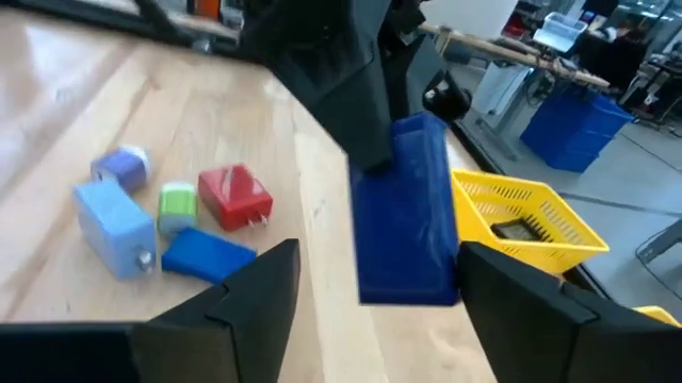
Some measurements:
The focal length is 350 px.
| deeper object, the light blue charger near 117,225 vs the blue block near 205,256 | The blue block. |
